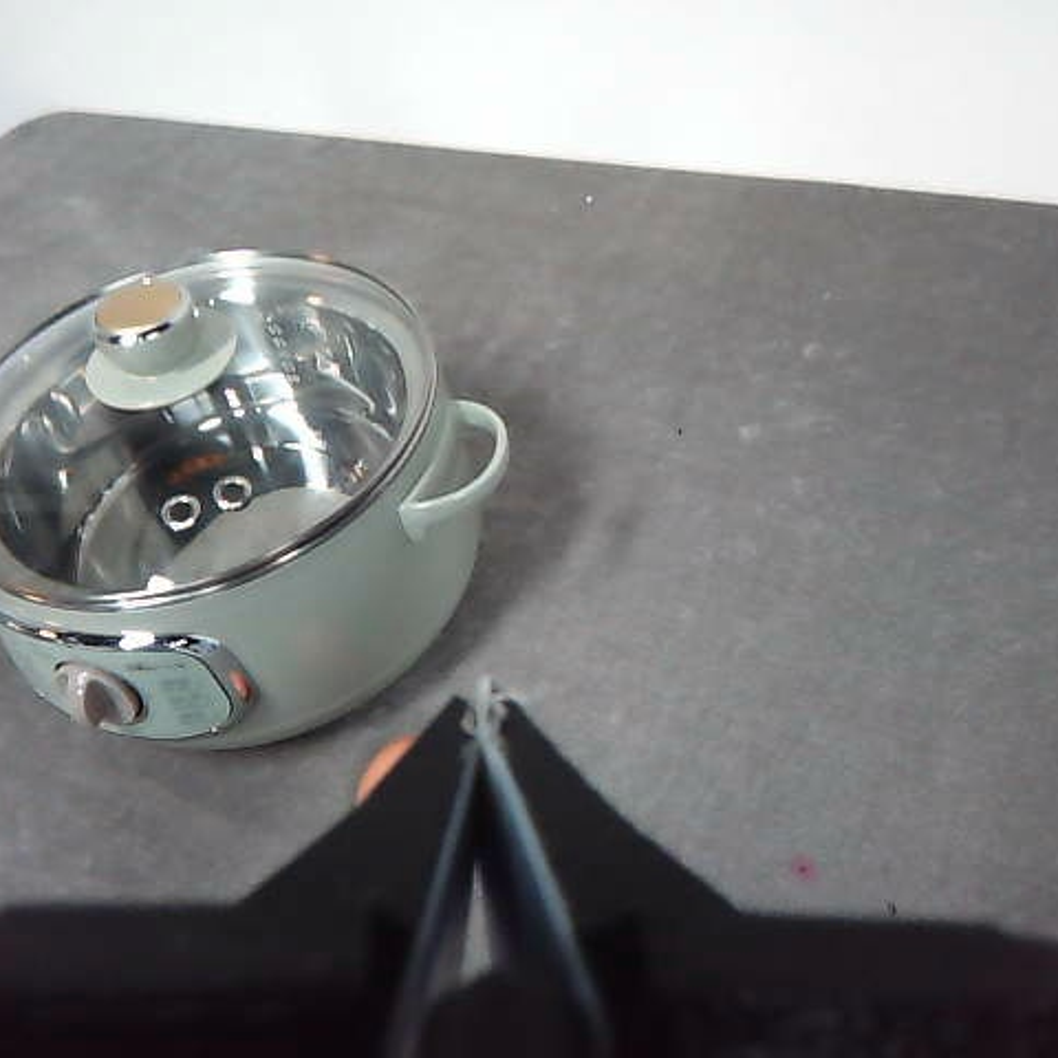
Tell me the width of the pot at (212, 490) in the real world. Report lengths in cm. Looks like 23.8 centimetres.
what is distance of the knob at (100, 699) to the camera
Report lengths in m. Approximately 0.423 metres.
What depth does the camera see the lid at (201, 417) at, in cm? 52.9 centimetres.
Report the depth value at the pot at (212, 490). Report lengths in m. Roughly 0.551 metres.
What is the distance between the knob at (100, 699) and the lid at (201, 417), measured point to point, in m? Around 0.169 metres.
